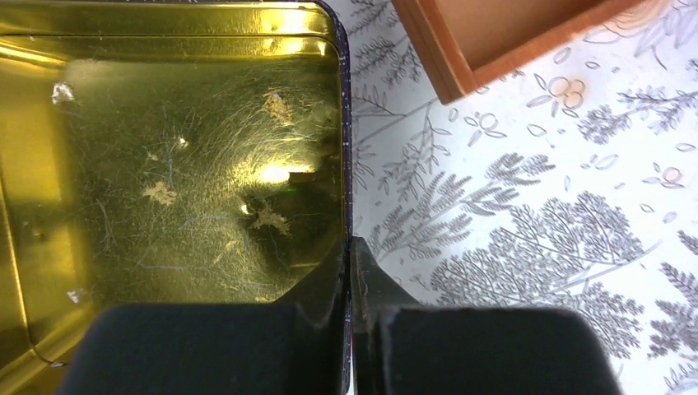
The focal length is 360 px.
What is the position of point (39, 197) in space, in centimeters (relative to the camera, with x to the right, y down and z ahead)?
(-15.7, -0.2, 17.7)

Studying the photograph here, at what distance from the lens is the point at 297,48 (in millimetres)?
161

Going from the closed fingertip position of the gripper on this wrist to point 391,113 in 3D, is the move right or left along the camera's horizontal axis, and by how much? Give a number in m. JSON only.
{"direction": "right", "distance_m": 0.021}

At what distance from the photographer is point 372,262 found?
11.1cm

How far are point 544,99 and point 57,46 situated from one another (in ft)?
0.763

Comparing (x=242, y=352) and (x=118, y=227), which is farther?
(x=118, y=227)

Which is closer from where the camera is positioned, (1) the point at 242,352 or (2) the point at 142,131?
(1) the point at 242,352

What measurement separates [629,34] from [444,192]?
11.2cm

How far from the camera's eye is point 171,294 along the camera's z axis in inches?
7.43

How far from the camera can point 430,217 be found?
0.189 metres

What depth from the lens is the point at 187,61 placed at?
16.7 centimetres

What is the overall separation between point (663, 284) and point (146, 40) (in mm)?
282

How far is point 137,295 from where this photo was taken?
18.9 cm

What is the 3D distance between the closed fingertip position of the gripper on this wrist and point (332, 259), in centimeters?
3.7

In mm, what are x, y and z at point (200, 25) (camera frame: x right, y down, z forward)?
(-65, -75, 150)

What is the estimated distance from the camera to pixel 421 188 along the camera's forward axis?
0.614 ft

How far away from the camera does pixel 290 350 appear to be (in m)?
0.032

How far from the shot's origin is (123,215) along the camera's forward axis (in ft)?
0.598

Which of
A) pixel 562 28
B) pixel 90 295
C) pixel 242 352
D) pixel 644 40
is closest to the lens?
pixel 242 352

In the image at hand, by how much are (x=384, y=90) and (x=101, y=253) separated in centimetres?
17.1

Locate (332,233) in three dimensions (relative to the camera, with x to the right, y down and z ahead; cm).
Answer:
(-1.0, 1.6, 17.9)

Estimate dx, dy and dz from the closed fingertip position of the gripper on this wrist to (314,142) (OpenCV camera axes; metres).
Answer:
(-0.017, -0.047, 0.023)

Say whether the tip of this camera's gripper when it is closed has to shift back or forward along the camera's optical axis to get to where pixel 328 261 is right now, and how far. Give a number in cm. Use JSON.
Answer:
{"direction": "back", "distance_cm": 3.8}

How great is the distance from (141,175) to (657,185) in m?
0.260

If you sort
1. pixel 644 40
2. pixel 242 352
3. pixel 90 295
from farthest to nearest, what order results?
pixel 90 295, pixel 644 40, pixel 242 352

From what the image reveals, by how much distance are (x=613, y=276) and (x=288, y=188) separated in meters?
0.177

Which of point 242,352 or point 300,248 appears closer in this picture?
point 242,352
